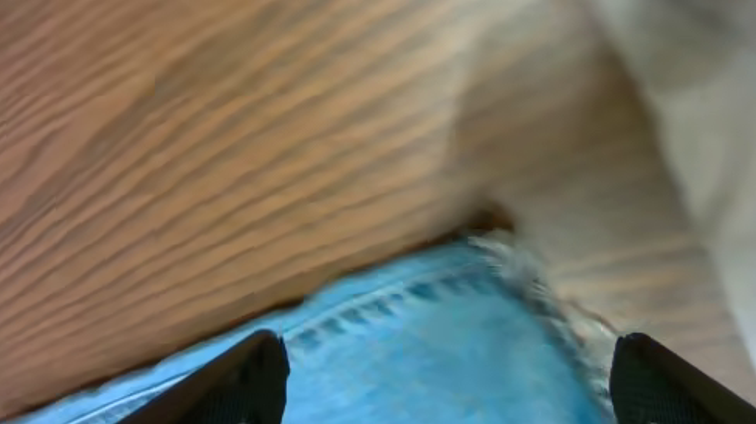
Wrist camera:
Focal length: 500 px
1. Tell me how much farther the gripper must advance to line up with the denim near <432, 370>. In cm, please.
Around 7.9 cm forward.
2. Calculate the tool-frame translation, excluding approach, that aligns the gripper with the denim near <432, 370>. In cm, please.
The gripper should go 0.6 cm left and 8.5 cm down.
